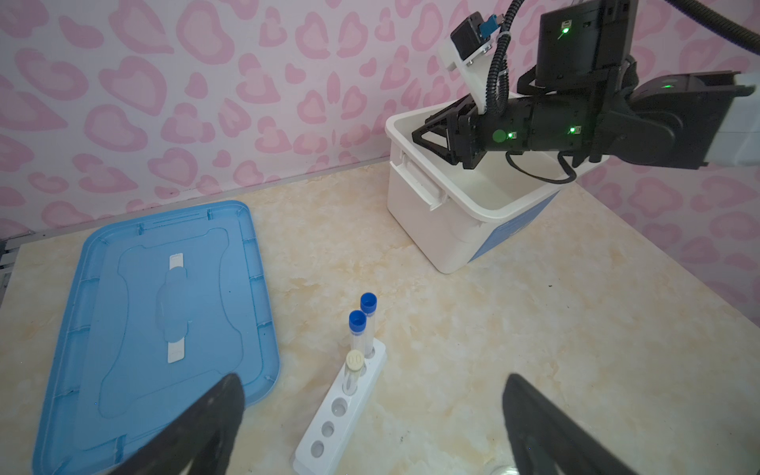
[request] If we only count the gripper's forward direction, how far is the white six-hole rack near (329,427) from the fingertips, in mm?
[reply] 110 millimeters
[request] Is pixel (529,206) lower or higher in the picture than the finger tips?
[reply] higher
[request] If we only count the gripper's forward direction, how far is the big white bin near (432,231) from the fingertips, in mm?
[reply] 332 millimeters
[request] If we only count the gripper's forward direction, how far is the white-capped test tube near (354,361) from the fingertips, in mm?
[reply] 88 millimeters
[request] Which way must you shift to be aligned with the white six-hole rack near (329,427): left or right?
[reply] left
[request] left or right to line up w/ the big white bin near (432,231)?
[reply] right
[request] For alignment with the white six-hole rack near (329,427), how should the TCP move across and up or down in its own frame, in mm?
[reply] 41 millimeters left and 214 millimeters down
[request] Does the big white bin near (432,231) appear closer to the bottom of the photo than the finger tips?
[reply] no
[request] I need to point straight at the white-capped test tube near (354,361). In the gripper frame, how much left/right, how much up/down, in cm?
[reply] 1.0 centimeters left and 9.3 centimeters down
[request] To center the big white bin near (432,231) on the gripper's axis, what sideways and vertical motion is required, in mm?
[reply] 107 millimeters right and 101 millimeters down
